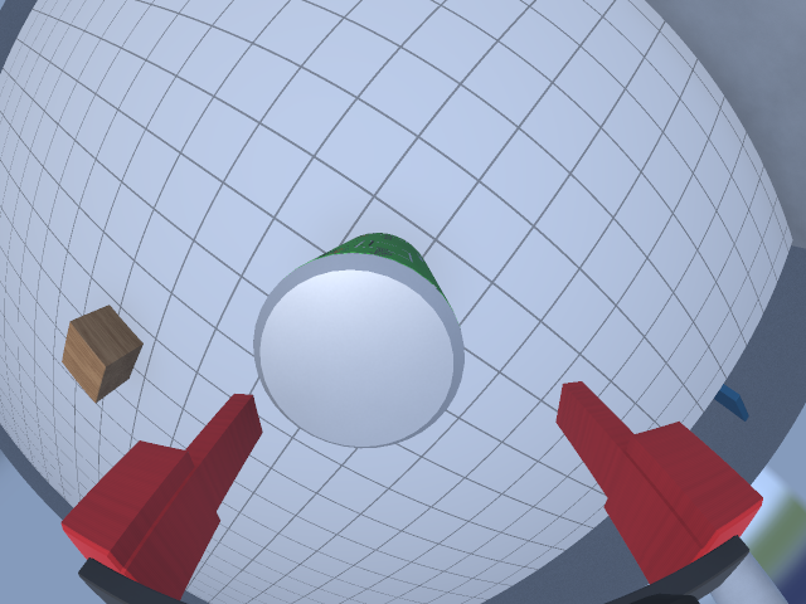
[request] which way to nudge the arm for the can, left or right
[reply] left
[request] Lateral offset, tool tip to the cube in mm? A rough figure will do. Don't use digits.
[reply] left by two hundred thirty millimetres
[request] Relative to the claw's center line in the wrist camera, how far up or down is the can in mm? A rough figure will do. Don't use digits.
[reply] up by twenty-eight millimetres
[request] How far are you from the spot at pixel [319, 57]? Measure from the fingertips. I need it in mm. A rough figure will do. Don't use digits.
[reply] two hundred seventeen millimetres
